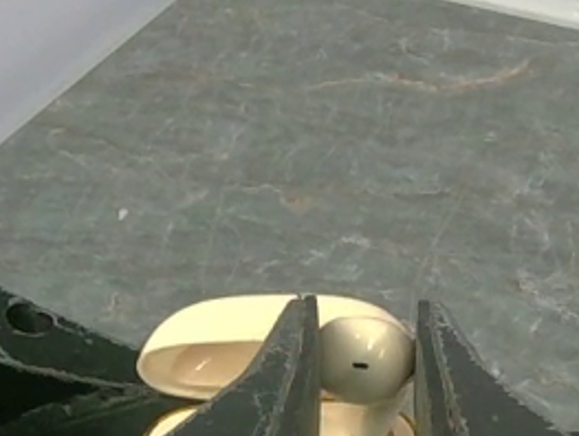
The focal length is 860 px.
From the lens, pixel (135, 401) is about 17.6 cm away.
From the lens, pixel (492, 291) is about 51.6 cm away.
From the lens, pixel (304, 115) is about 66.7 cm away.
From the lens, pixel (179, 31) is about 78.3 cm away.
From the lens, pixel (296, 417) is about 9.7 cm away.
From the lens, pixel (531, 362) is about 47.7 cm away.
